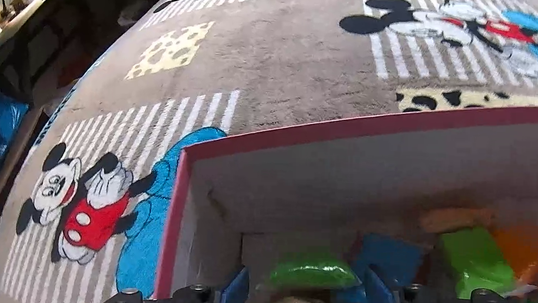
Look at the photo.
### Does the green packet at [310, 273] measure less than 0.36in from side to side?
No.

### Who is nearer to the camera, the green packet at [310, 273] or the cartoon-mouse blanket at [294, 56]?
The green packet.

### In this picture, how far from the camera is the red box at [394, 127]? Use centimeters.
15.3cm.

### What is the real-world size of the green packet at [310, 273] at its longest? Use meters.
0.044m.

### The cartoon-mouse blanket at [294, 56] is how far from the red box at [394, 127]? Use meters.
0.265m.

